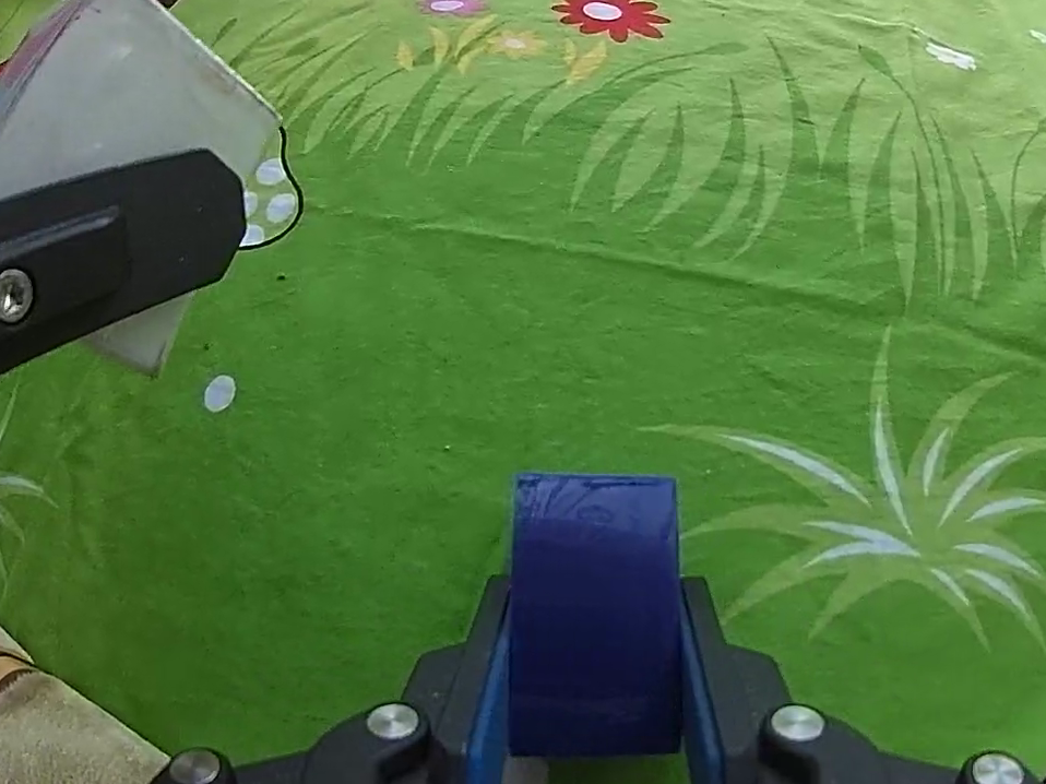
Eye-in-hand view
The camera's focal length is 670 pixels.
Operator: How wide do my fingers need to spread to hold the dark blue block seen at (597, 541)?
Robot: Around 2.7 cm across.
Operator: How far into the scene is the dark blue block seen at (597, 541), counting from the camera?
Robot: About 10.8 cm.
